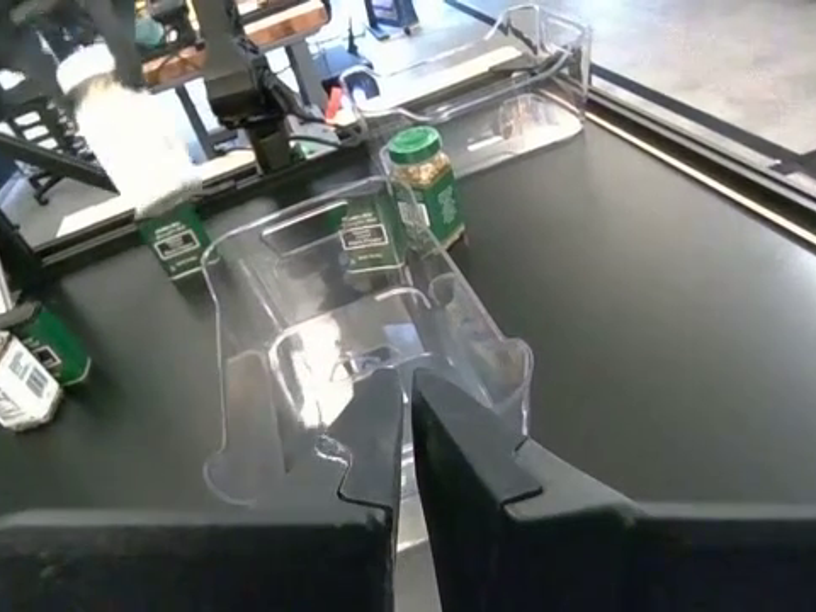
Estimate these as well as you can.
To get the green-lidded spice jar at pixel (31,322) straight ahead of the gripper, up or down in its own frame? down
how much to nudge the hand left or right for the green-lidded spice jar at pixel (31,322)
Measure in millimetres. 259 to the left
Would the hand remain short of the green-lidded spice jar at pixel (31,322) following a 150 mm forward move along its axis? Yes
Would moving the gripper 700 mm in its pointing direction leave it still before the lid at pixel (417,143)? No
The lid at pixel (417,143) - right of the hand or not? Yes
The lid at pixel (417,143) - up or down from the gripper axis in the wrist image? up
